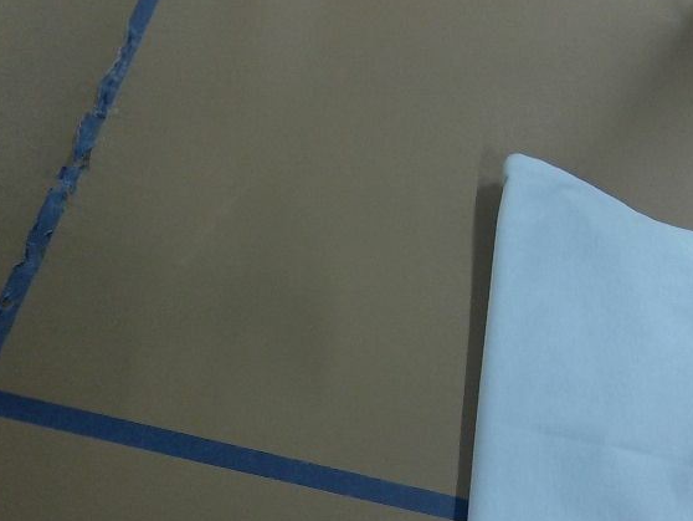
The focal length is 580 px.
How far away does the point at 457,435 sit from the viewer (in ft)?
0.891

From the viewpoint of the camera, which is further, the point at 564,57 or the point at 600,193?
the point at 564,57

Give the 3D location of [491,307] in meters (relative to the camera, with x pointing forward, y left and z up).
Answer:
(0.297, -0.075, -0.024)

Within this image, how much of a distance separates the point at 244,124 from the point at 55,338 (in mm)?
141

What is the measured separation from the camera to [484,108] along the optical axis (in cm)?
34.3

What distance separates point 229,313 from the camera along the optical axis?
0.276m

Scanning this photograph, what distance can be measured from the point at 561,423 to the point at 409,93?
199 millimetres

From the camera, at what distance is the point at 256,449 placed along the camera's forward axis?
25.6cm

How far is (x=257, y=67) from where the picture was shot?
0.327 m

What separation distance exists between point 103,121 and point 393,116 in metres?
0.154

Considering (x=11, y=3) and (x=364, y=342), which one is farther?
(x=11, y=3)

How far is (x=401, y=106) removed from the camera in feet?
1.096

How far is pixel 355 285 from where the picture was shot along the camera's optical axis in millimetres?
291

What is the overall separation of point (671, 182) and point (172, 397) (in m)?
0.308

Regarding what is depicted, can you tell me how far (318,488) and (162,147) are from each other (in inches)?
7.27

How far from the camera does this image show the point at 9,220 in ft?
0.902

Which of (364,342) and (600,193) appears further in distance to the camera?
(600,193)

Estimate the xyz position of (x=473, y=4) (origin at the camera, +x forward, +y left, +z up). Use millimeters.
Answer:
(371, -82, 164)

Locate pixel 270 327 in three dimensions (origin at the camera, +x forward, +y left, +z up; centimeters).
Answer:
(27.7, 3.6, -3.2)

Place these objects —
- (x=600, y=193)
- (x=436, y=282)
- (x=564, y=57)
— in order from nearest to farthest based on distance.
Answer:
1. (x=436, y=282)
2. (x=600, y=193)
3. (x=564, y=57)

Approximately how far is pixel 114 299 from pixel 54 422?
0.058m

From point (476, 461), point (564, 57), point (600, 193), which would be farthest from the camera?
point (564, 57)

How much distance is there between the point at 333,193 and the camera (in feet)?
1.009
